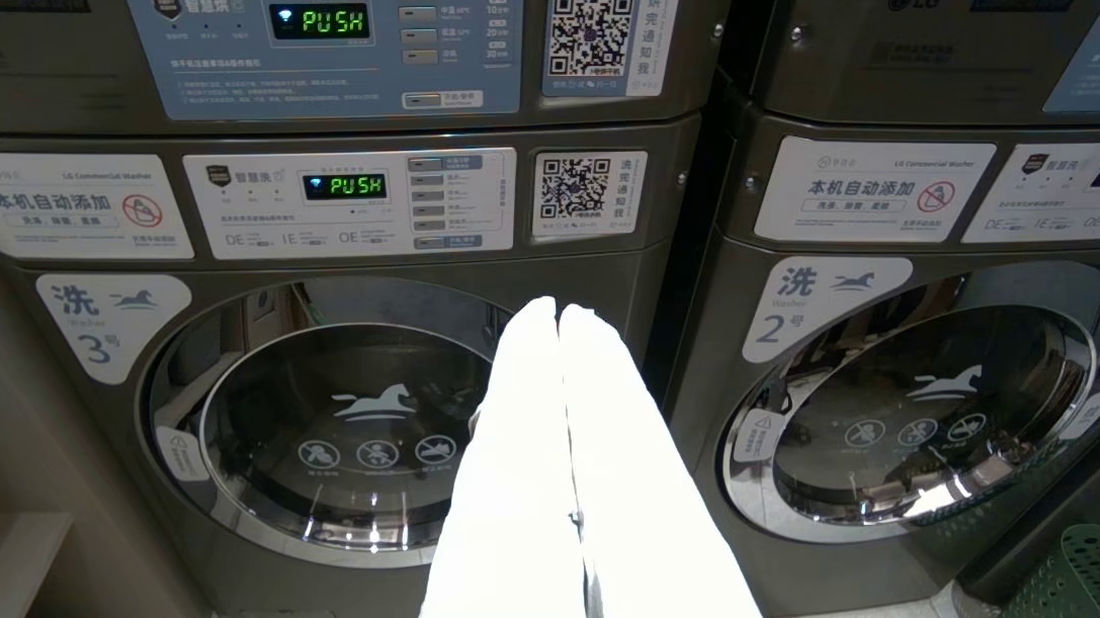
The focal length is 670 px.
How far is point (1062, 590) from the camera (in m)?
1.06
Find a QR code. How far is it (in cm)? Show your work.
Pixel: (592, 48)
Opposite edges: (551, 37), (627, 37)
Size in the image = 627 - 551 = 76 px
Physical size ≈ 6.0 cm
Depth = focal length * physical size / size in the image = 670 * 6.0 / 76 = 52.9 cm
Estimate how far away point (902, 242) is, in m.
0.67
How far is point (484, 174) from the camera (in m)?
0.58
